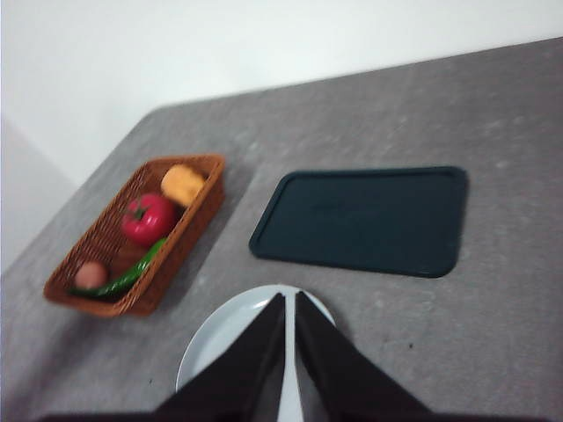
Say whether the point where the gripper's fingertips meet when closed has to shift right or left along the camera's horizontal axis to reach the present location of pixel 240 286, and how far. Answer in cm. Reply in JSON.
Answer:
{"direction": "left", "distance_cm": 6.3}

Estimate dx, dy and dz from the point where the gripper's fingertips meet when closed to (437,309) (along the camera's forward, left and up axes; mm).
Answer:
(267, -145, -69)

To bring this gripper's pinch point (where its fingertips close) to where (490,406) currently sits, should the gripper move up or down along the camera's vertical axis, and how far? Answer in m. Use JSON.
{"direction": "down", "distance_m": 0.129}

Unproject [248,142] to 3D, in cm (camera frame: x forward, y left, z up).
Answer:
(74.7, 7.5, 12.6)

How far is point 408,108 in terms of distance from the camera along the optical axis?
620 millimetres

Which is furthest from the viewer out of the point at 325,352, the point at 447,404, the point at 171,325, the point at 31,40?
the point at 31,40

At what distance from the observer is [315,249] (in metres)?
0.502

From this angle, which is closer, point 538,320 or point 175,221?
point 538,320

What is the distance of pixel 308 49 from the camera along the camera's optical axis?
2.471ft

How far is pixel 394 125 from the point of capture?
606mm

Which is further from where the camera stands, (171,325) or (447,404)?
(171,325)

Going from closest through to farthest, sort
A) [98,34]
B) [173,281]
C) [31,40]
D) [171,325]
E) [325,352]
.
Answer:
1. [325,352]
2. [171,325]
3. [173,281]
4. [98,34]
5. [31,40]

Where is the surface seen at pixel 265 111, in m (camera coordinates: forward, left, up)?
(0.801, 0.047, 0.200)

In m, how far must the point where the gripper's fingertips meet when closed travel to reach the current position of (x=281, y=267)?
0.388

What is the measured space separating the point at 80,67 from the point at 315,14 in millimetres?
651

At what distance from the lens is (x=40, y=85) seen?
1117 mm

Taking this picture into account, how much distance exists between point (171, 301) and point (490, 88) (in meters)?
0.543

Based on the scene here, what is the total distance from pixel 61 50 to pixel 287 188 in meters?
0.761

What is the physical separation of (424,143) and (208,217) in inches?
13.30

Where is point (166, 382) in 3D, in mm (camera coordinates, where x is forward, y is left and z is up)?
(462, 141, -201)

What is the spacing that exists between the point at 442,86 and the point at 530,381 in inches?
17.72

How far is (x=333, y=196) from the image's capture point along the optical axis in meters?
0.554

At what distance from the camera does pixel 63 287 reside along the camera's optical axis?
0.590 metres

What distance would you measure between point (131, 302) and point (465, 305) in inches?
14.88

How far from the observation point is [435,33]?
2.130 feet

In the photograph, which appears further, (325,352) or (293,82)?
(293,82)

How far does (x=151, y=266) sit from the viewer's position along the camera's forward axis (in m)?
0.512
